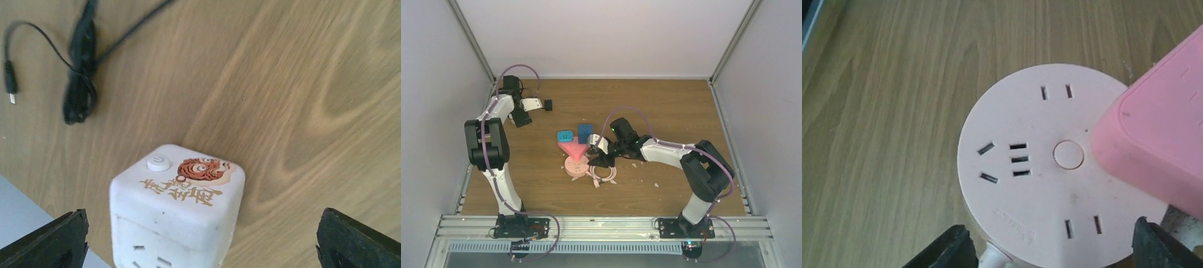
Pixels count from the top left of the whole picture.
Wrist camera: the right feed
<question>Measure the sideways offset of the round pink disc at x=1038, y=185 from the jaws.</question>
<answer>Left by 0.3 in.</answer>
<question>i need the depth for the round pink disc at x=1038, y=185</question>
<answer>6.0 in.</answer>
